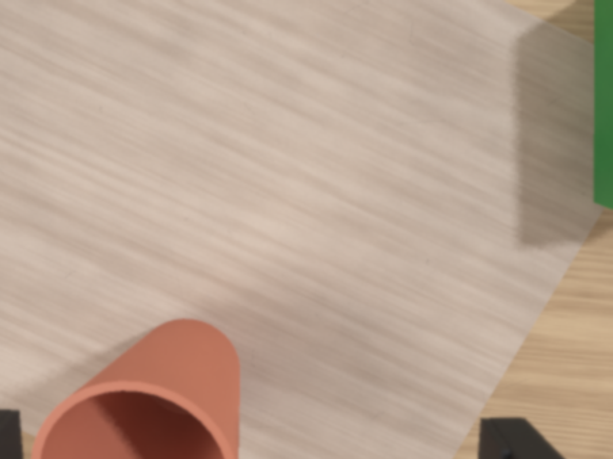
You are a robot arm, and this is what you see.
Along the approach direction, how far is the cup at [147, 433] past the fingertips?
around 115 millimetres

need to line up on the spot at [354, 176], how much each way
35 millimetres to the right and 52 millimetres up

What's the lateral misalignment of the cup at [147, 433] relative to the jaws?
50 millimetres to the left

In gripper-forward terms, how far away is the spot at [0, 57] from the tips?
around 138 millimetres

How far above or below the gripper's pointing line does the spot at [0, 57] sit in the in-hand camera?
100 millimetres up

